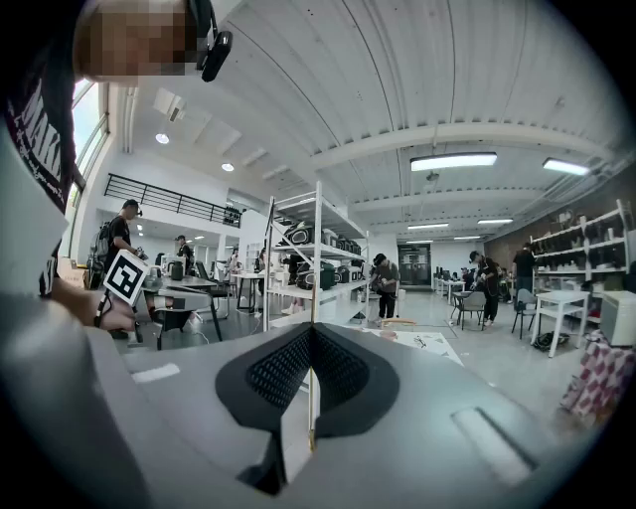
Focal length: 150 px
(1) closer to camera: point (x=445, y=206) or point (x=330, y=170)? Tell me briefly.
Solution: Going with point (x=330, y=170).
(2) closer to camera: point (x=340, y=205) or point (x=224, y=167)? Tell me briefly.
Solution: Going with point (x=340, y=205).
(3) closer to camera: point (x=223, y=250) or point (x=424, y=264)? Tell me briefly.
Solution: Going with point (x=424, y=264).
(4) What's the spatial distance between point (x=284, y=209) and point (x=340, y=205)? Tell me briefly.
Solution: approx 2.05 metres
